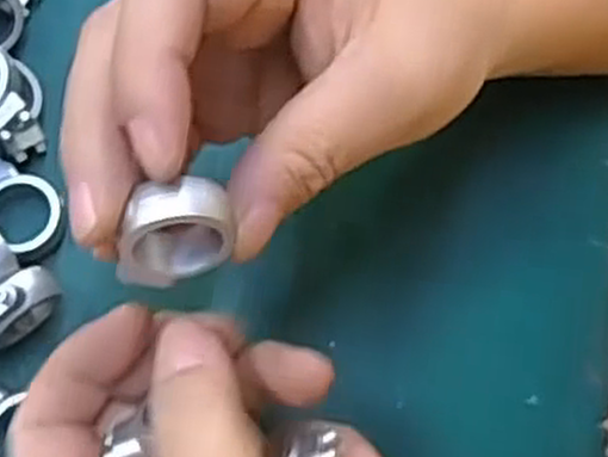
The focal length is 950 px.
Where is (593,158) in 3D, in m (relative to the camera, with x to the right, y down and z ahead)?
(0.094, -0.024, 0.319)

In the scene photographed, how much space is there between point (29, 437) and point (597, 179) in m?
0.196

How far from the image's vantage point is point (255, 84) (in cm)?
24.3

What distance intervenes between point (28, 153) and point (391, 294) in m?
0.123

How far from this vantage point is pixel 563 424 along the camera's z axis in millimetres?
288

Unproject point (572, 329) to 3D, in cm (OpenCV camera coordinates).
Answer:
(8.1, 3.0, 29.9)

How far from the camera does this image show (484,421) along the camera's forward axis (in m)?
0.287

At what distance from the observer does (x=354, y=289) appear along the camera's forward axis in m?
0.300

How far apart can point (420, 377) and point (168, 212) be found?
12.2cm

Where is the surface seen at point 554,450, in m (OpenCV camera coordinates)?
(0.071, 0.063, 0.286)

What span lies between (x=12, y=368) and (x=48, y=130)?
76 millimetres

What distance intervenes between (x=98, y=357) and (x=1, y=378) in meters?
0.061

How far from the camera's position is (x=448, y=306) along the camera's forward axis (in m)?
0.300

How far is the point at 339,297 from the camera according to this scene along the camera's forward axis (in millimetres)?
298

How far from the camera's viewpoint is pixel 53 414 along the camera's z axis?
22.7 cm

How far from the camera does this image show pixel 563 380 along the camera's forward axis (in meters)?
0.292

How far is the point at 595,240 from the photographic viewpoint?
0.311m

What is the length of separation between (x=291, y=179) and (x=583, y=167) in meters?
0.137
